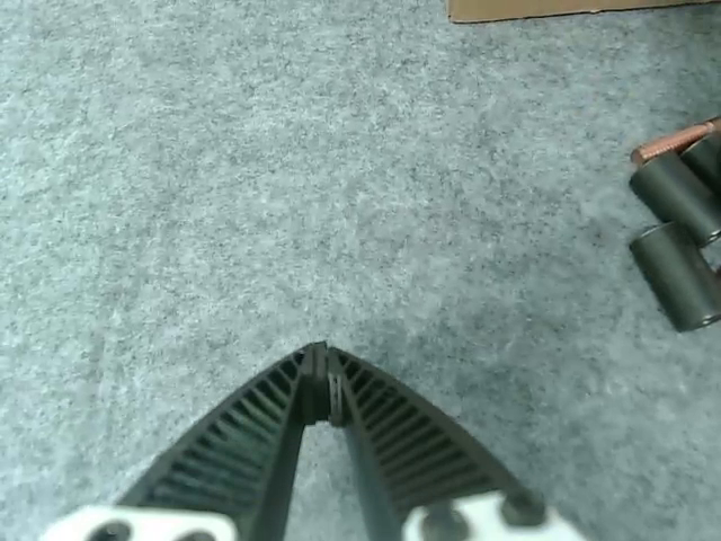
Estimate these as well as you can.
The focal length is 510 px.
Checking pixel (309, 388) against pixel (113, 354), the one with less depth is pixel (309, 388).
The depth of pixel (153, 308) is 186 millimeters.
Between pixel (564, 29) and pixel (640, 344), the one lying at greater depth is pixel (564, 29).
From the lens, pixel (292, 109) is about 221 millimeters away.
Judging by eye, pixel (136, 135) is 219 millimeters from the camera.
A string stretched from pixel (292, 109) to pixel (153, 308) would measure 102 millimeters.
Taking depth into account, pixel (309, 388) and pixel (136, 135) are 157 millimeters apart.
